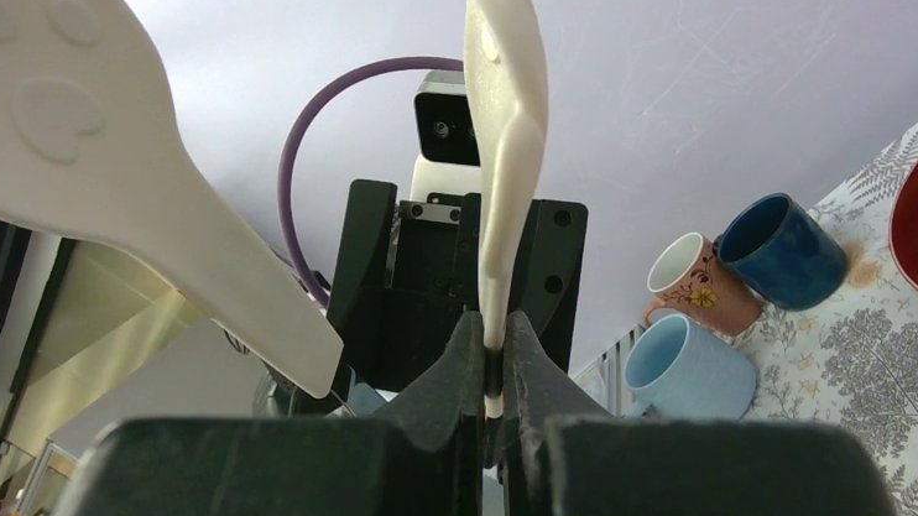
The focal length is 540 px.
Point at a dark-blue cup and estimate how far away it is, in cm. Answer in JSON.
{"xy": [776, 246], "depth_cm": 48.5}
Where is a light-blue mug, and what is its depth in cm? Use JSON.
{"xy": [688, 374], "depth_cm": 48.3}
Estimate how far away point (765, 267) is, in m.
0.498
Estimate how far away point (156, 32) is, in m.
0.739
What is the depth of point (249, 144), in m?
0.791
